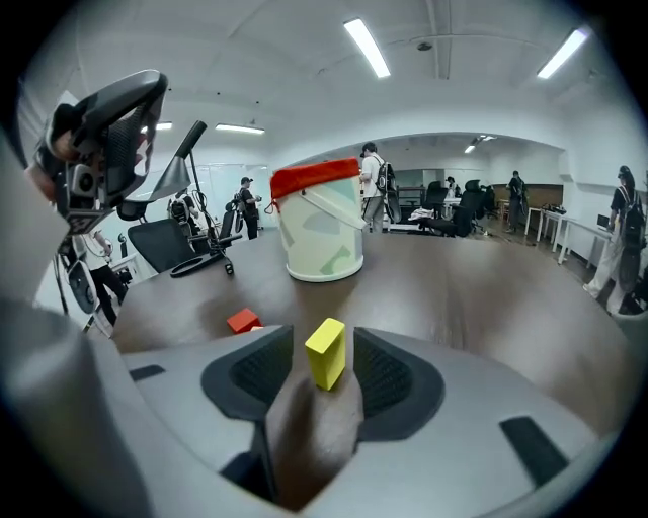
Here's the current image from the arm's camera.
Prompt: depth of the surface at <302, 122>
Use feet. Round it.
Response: around 12 feet

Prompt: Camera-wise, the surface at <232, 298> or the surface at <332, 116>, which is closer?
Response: the surface at <232, 298>

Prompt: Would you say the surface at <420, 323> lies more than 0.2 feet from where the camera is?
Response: yes

